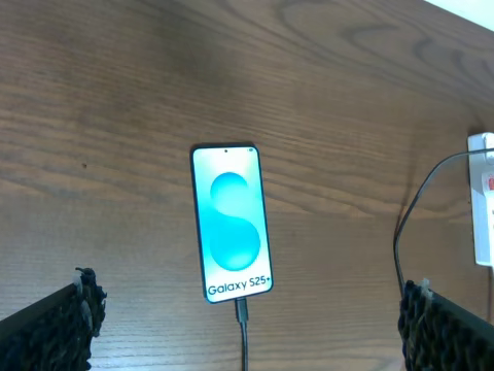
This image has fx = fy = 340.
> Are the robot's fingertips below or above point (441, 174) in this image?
below
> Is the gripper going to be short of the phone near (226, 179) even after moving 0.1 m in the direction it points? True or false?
true
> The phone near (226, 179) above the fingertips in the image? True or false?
true
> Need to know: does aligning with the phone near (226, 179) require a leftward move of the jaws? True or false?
true
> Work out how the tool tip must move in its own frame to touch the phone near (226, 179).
0.028 m to the left, 0.075 m down, 0.244 m forward
